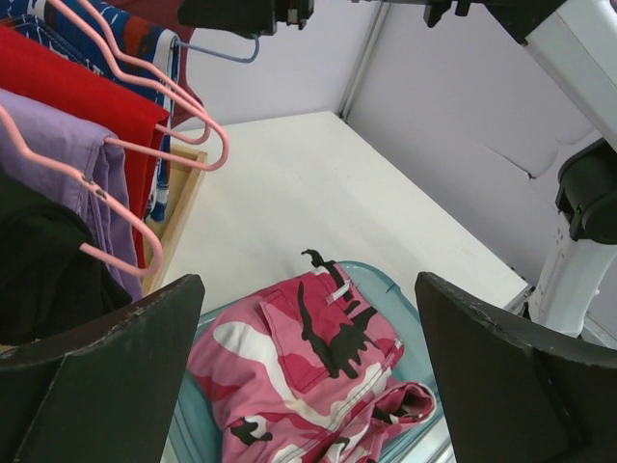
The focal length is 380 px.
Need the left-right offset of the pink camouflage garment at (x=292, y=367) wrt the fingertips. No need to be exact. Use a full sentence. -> The lateral move that lines the hand up with the pink camouflage garment is 2 centimeters to the left.
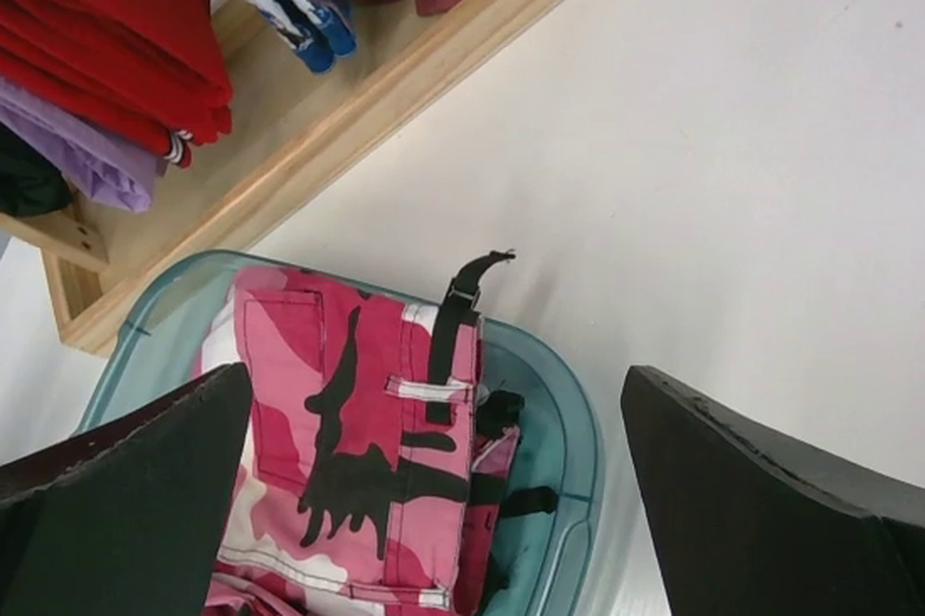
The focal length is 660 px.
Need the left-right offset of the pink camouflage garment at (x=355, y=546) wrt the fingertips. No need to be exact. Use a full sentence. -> The lateral move that lines the hand up with the pink camouflage garment is 4 centimeters to the left.
